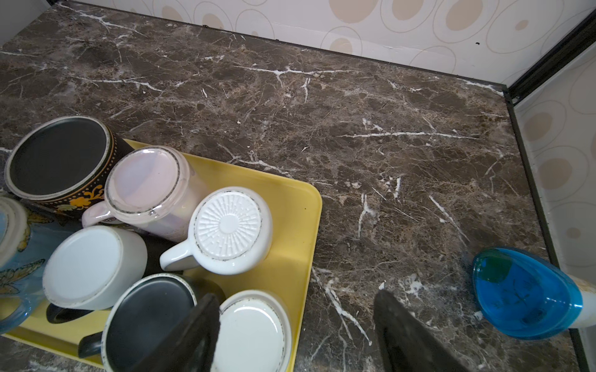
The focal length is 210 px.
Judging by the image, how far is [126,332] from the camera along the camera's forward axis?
0.588 ft

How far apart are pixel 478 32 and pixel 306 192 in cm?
48.6

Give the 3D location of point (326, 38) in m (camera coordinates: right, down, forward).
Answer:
(0.071, -0.335, 0.510)

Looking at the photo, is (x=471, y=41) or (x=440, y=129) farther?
(x=471, y=41)

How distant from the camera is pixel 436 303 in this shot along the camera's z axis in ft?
0.94

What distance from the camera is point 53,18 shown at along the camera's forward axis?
1.649ft

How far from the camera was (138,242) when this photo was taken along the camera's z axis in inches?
8.68

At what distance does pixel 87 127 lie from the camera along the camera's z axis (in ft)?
0.80

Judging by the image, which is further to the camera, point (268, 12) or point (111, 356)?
point (268, 12)

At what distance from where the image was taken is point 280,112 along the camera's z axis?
41.4 centimetres

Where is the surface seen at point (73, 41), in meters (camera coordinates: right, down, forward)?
(-0.508, -0.305, 0.473)

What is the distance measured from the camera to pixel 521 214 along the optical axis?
1.133 feet

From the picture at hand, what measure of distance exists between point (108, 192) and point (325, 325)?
0.28 m

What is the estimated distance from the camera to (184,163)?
0.734 ft

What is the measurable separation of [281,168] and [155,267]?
0.22m

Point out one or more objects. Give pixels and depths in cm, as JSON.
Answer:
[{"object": "yellow plastic tray", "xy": [290, 206], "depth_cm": 32.9}]

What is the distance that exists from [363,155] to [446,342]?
0.903 ft

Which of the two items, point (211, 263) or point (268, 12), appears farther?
point (268, 12)
